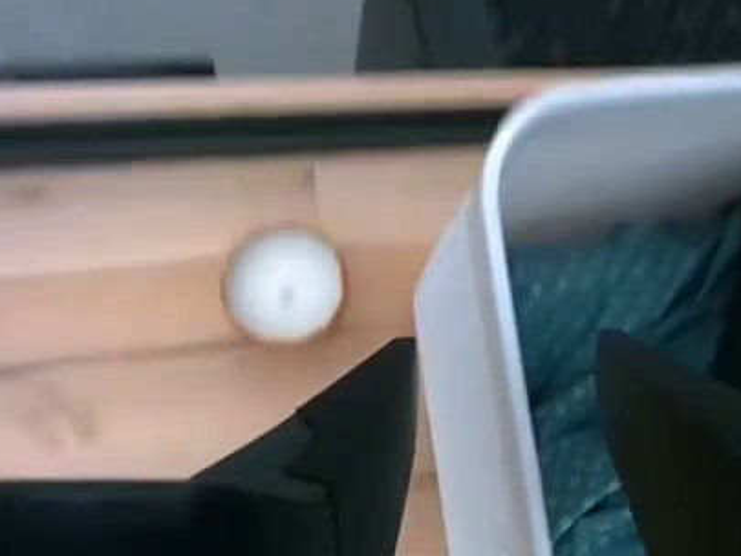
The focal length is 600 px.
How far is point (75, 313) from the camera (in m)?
0.289
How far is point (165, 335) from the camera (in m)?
0.297
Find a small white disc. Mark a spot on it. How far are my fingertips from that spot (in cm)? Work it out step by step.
Where the fingertips would meet: at (513, 365), depth ≈ 11.0 cm
Small white disc: at (284, 282), depth ≈ 28.2 cm
Ahead = object depth - fingertip depth = 28.2 - 11.0 = 17.2 cm
Right of the fingertips ≈ -9.3 cm
Down from the fingertips ≈ -0.9 cm
Distance = √(ahead² + right² + down²) = √(17.2² + (-9.3)² + (-0.9)²) = 19.6 cm
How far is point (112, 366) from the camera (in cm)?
29.0
